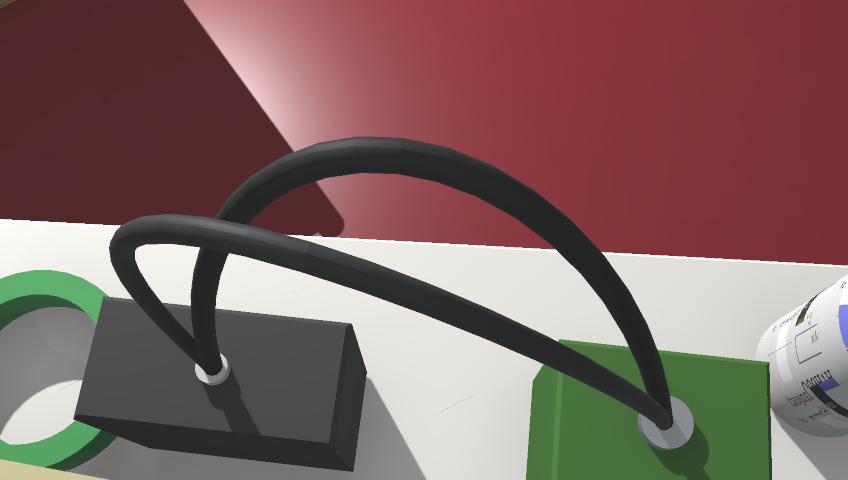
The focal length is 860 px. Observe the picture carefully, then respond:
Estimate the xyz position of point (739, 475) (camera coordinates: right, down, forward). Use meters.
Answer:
(0.125, 0.093, 0.343)

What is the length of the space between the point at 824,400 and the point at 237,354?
0.263 meters

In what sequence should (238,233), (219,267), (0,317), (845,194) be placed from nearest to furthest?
(238,233)
(219,267)
(0,317)
(845,194)

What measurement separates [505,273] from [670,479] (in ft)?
0.532

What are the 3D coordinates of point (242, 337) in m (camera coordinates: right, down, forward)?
(-0.074, 0.040, 0.354)

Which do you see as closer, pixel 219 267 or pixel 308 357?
pixel 219 267

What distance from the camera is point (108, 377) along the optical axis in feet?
1.143

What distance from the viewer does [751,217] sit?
124.1 centimetres

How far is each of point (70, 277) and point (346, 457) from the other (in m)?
0.177

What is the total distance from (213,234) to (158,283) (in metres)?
0.332

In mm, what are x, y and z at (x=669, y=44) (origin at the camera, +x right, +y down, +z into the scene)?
(380, -303, 1338)

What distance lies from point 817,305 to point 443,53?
3.300 feet

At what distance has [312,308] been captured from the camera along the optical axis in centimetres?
46.8

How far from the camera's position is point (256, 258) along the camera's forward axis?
15.7cm

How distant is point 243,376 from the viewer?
0.349 meters

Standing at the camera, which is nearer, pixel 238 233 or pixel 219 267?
pixel 238 233

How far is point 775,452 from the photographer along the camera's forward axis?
0.443 metres

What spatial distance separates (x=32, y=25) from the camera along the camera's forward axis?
1349 millimetres

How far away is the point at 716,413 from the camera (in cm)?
35.1

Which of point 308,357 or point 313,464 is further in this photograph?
point 313,464

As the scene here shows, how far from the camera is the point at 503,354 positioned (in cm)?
46.0

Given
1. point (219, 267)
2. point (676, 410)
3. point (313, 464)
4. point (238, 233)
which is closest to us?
point (238, 233)

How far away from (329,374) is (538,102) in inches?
39.84
